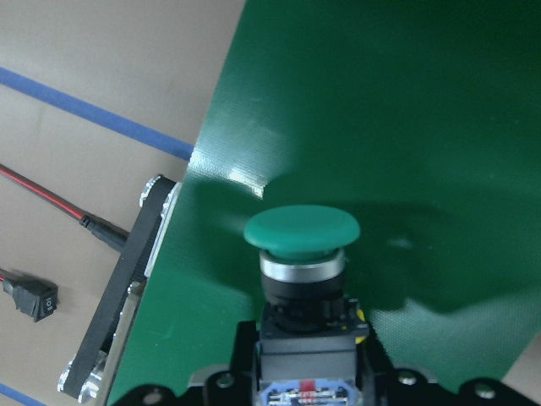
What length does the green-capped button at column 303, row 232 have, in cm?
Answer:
4.0
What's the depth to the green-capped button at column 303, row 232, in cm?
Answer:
13.0
